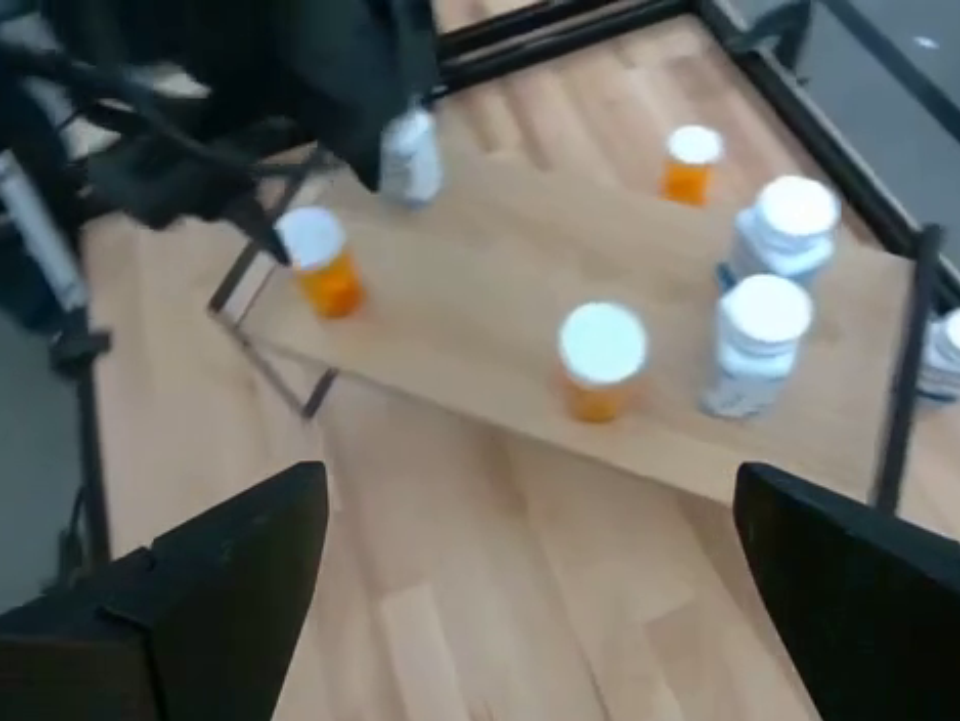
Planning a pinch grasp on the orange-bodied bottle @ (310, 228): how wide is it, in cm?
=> 3.4 cm.
